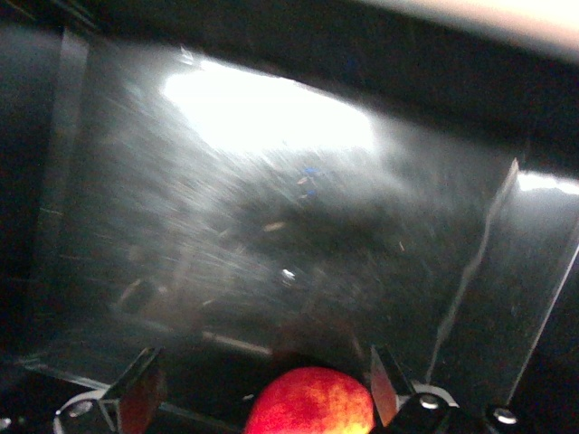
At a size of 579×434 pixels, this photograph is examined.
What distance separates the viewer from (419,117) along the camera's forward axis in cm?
19.0

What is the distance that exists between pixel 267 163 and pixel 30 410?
21.2 cm

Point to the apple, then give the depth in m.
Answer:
(312, 403), 0.175 m

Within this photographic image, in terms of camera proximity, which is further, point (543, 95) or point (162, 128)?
point (162, 128)

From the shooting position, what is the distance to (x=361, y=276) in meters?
0.209

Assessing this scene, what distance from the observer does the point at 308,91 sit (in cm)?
19.2

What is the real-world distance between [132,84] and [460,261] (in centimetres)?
21.5

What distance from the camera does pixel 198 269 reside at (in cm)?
21.6

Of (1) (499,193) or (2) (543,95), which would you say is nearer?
(2) (543,95)

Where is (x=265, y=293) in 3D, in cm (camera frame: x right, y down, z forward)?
(-1.6, 4.5, 21.5)

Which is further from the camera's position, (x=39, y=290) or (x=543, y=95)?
(x=39, y=290)

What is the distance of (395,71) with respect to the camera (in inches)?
7.05

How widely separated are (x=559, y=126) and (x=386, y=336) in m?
0.147

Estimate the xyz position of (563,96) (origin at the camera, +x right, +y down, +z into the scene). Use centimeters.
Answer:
(12.7, -5.8, 16.3)

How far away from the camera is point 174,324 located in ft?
0.734

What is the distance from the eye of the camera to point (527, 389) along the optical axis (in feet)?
0.678

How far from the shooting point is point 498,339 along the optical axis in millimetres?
210

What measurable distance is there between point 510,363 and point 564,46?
0.572ft
